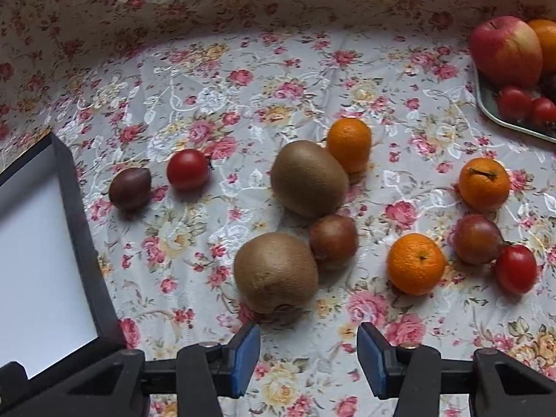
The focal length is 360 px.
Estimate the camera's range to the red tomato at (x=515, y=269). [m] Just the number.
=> 0.220
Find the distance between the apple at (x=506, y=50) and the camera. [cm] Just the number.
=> 25.2
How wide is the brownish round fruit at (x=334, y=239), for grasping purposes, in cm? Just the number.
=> 3.2
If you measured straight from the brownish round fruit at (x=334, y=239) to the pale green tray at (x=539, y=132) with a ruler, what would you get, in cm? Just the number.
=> 23.7
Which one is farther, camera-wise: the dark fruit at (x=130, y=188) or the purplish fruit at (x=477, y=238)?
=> dark fruit
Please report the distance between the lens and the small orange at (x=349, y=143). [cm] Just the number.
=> 25.0
